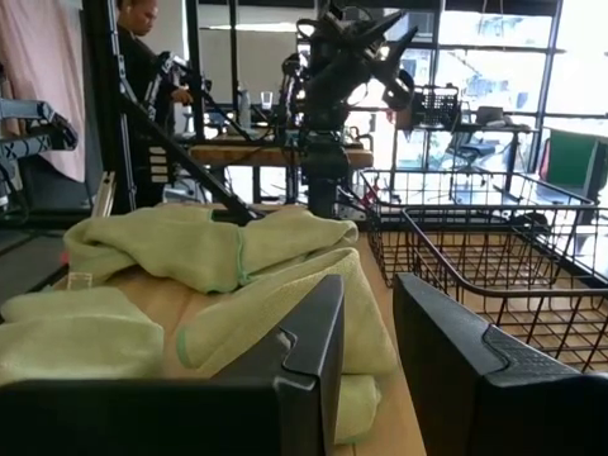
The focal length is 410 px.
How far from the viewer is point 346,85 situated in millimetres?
628

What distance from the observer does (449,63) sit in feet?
13.05

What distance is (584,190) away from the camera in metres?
3.32

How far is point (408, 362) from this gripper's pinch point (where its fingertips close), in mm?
21

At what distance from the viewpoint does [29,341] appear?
0.35 meters

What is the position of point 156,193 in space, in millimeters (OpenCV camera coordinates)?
(-300, -72, 870)

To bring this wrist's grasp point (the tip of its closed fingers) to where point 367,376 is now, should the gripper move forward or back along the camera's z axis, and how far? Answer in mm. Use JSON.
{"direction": "forward", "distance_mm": 233}

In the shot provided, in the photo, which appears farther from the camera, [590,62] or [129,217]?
[590,62]

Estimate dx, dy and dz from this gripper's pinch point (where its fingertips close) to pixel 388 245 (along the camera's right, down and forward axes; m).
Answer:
(0.127, 0.011, 0.594)

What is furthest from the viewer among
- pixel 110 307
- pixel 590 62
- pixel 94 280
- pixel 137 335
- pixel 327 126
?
pixel 590 62

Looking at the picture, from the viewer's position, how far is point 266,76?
2.51 meters

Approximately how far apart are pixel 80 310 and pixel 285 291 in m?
0.27

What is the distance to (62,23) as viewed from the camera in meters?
3.00

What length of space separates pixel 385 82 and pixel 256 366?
23.74 inches

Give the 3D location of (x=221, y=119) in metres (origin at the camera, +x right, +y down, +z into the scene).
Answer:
(-0.446, -0.594, 2.288)

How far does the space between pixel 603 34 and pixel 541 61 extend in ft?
1.84

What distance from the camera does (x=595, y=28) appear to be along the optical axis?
3573 mm

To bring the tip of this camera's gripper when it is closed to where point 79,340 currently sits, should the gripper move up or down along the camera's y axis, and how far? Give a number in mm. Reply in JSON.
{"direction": "down", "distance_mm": 76}

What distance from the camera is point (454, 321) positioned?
7.5 cm

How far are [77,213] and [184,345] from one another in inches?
26.51

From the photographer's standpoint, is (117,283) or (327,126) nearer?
(117,283)

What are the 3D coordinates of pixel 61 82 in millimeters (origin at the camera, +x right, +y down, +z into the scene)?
(-1711, -1031, 3037)

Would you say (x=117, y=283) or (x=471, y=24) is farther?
(x=471, y=24)

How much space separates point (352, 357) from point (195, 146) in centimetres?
190.5

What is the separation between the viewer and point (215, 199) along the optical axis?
76.4cm

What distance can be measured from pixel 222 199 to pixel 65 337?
427mm

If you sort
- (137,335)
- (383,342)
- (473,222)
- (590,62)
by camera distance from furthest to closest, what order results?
1. (590,62)
2. (473,222)
3. (137,335)
4. (383,342)
